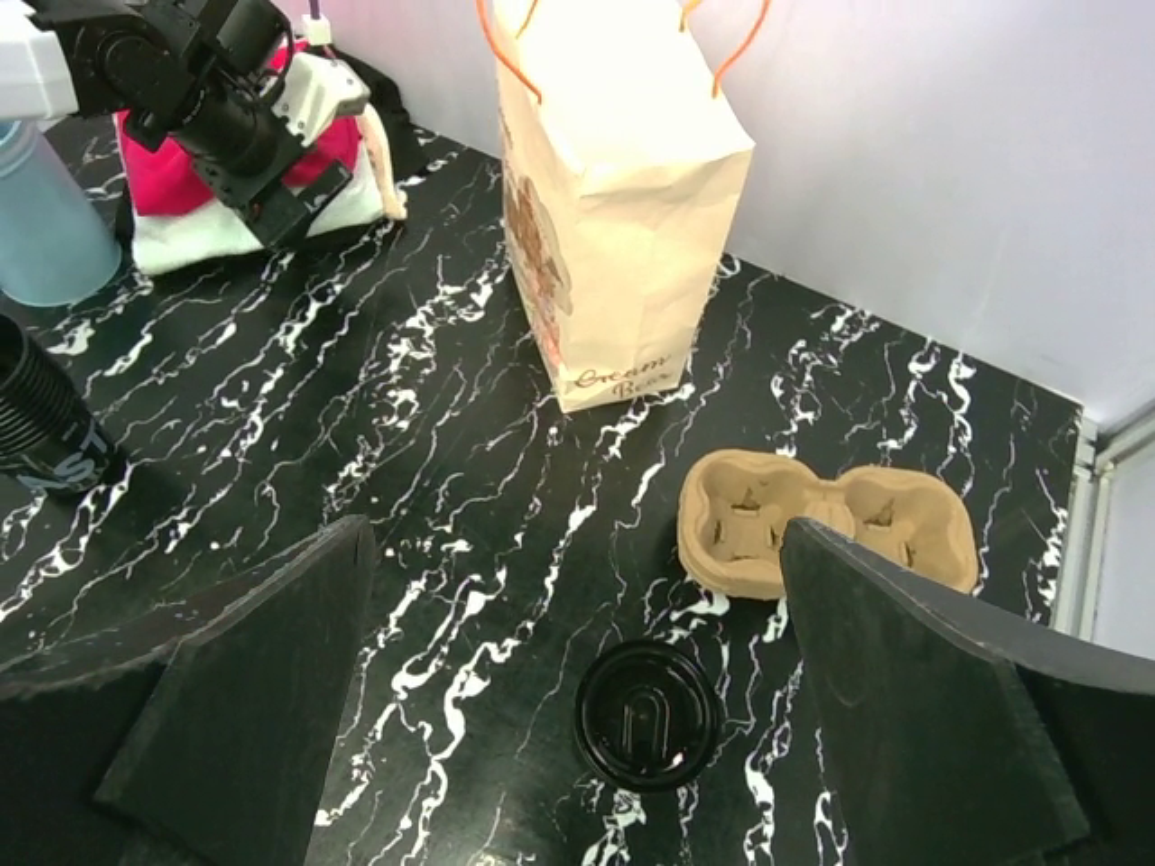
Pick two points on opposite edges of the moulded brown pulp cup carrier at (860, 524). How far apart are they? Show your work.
Actual size ~ 21.9 cm
Opposite edges: (679, 524), (970, 524)
Size in pixels = 970 - 679 = 291 px
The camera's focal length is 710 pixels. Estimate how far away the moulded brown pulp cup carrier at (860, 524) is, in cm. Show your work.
Distance = focal length * actual size / size in pixels = 710 * 21.9 / 291 = 53.4 cm
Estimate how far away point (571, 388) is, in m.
0.608
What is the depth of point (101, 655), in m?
0.077
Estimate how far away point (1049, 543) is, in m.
0.612
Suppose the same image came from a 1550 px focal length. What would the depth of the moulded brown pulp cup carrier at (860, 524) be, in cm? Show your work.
Distance = focal length * actual size / size in pixels = 1550 * 21.9 / 291 = 116.6 cm
